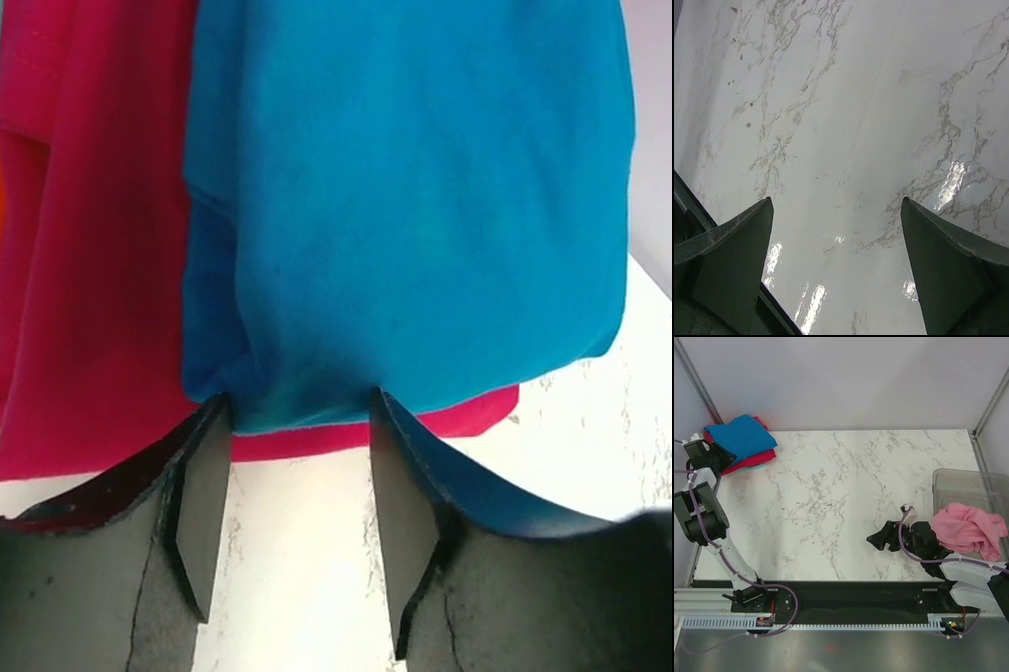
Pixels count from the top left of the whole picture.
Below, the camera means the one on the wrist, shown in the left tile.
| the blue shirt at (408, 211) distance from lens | 14.8 cm. |
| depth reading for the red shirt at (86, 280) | 14.2 cm. |
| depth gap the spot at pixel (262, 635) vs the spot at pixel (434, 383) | 8.8 cm. |
